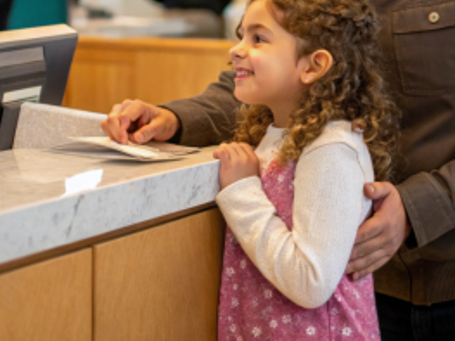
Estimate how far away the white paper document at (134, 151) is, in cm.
144.7
